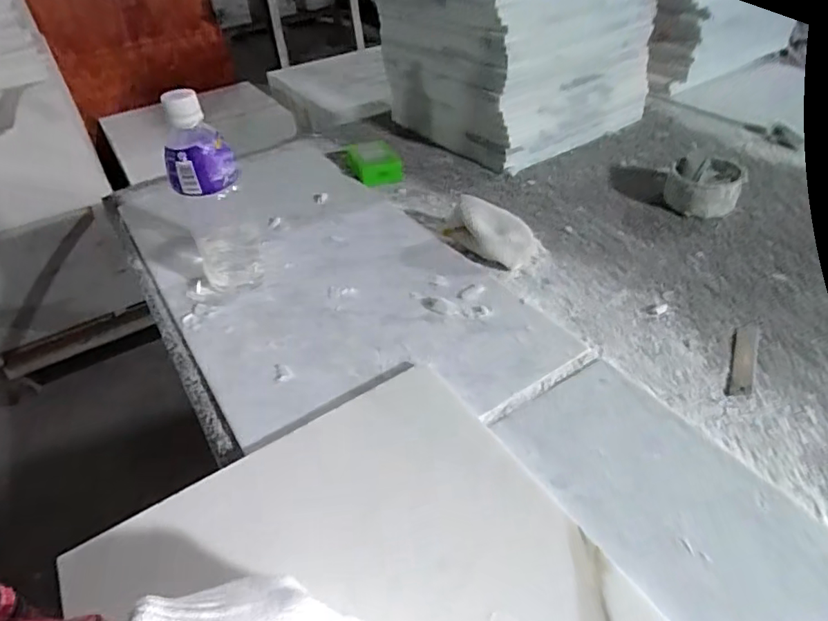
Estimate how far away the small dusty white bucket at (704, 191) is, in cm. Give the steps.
Opposite edges: (663, 188), (742, 188)
True span: about 9.4 cm
Apparent span = 742 - 663 = 79 px
Focal length: about 540 px
Distance = focal length * true span / apparent span = 540 * 9.4 / 79 = 64.3 cm
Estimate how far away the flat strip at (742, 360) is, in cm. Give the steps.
Opposite edges: (748, 324), (738, 396)
True span: about 6.4 cm
Apparent span = sqrt((748 - 738)^2 + (396 - 324)^2) = 73 px
Distance = focal length * true span / apparent span = 540 * 6.4 / 73 = 47.3 cm
